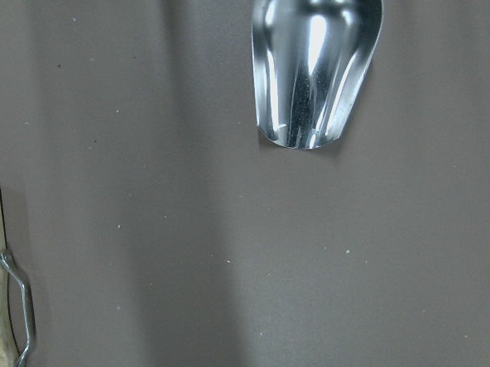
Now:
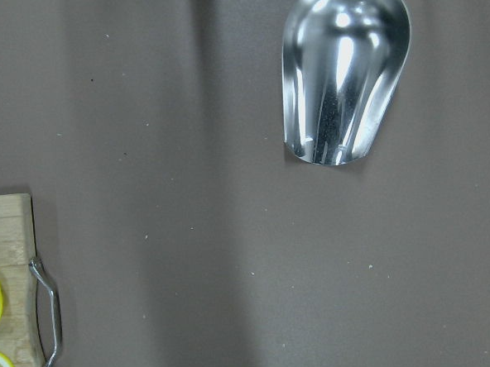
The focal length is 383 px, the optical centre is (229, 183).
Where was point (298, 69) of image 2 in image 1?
[269, 51]
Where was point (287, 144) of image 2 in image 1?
[260, 128]
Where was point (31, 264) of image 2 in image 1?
[0, 257]
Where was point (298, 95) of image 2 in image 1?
[269, 78]
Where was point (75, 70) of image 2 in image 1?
[42, 56]
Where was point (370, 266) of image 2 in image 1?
[347, 251]
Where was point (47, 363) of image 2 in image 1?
[20, 357]
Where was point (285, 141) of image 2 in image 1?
[258, 125]
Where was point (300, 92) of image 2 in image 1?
[272, 75]
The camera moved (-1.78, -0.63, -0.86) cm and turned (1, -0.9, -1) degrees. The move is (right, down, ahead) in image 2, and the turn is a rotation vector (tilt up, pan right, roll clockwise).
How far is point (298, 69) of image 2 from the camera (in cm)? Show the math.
In image 1: (269, 51)
Lens distortion: small
With the camera's turn undone = (269, 51) rotated by (-1, 0.9, 1) degrees = (277, 59)
Shift in x = 277 − 298 = -21 px
Pixels from centre = 277 − 229 = 48 px
Depth = (focal length × move right − pixels from centre × move ahead) / shift = (383 × (-1.78) − 48 × (-0.86)) / (-21) = (-681.74 − (-41.28)) / (-21) = -640.46 / (-21) = 30.5 cm
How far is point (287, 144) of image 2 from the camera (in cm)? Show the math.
In image 1: (260, 128)
Lens distortion: small
With the camera's turn undone = (260, 128) rotated by (-1, 0.9, 1) degrees = (267, 135)
Shift in x = 267 − 287 = -20 px
Pixels from centre = 267 − 229 = 38 px
Depth = (focal length × move right − pixels from centre × move ahead) / shift = (383 × (-1.78) − 38 × (-0.86)) / (-20) = (-681.74 − (-32.68)) / (-20) = -649.06 / (-20) = 32.5 cm
